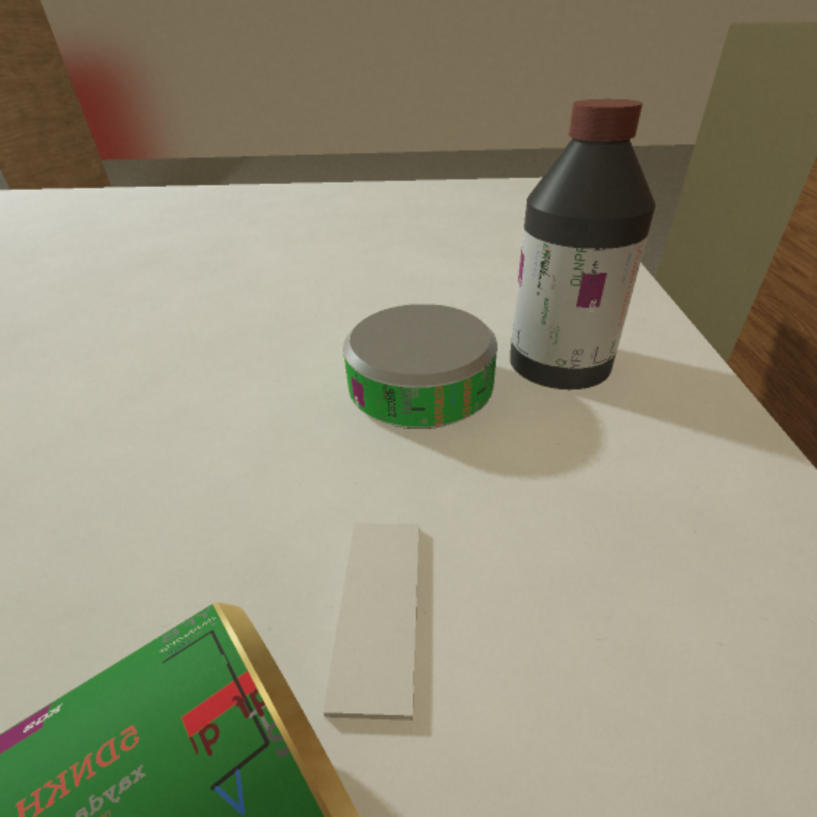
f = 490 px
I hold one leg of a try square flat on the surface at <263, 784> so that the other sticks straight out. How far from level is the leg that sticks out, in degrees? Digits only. 65
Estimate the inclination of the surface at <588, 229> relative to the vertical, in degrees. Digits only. 0
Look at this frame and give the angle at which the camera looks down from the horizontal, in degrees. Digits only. 38
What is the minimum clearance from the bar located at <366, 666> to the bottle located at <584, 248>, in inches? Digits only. 5
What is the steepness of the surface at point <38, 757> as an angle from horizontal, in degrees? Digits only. 19
